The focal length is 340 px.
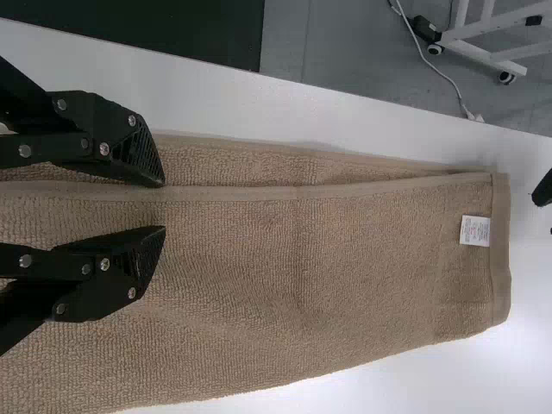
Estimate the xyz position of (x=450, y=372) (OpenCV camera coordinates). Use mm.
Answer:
(188, 184, 370)

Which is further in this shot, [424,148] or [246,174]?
[424,148]

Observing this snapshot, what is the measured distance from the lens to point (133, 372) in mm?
212

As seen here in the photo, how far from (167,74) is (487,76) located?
5.374 ft

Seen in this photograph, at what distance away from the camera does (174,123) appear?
206mm

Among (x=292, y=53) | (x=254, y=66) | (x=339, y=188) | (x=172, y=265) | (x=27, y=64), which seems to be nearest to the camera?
(x=27, y=64)

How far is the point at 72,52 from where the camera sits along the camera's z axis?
0.178 meters

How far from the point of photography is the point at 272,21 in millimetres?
1040

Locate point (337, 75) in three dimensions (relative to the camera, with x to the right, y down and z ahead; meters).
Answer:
(0.199, -0.447, 1.165)

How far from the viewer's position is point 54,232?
0.189m

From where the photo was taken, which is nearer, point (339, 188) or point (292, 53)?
point (339, 188)

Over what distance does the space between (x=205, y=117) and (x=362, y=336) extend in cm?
21.6

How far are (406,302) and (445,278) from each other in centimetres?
4.6

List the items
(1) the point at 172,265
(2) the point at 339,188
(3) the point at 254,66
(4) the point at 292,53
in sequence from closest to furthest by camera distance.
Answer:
(1) the point at 172,265, (2) the point at 339,188, (3) the point at 254,66, (4) the point at 292,53

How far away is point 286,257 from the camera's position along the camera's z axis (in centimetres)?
25.1

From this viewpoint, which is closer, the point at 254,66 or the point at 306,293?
the point at 306,293

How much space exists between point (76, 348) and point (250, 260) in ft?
0.385

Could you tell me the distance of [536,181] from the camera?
14.31 inches

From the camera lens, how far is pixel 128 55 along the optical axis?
0.619 feet

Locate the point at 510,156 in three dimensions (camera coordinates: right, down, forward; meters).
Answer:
(0.231, -0.049, 0.337)

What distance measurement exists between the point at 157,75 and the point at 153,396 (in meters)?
0.202

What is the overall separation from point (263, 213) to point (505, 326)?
1.132 feet

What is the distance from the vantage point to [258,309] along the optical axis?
0.242 m
